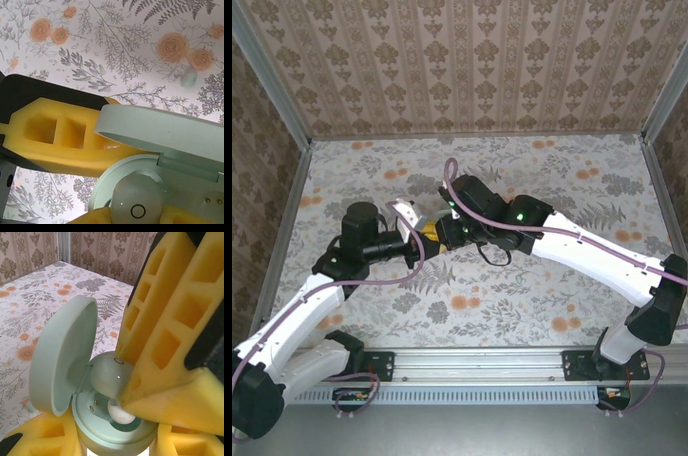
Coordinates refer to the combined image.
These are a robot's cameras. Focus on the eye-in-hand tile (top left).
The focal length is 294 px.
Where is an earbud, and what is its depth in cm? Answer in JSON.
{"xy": [136, 202], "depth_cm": 8.1}
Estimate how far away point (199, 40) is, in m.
0.363
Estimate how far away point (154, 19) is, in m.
0.392
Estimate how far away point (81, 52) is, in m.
0.423
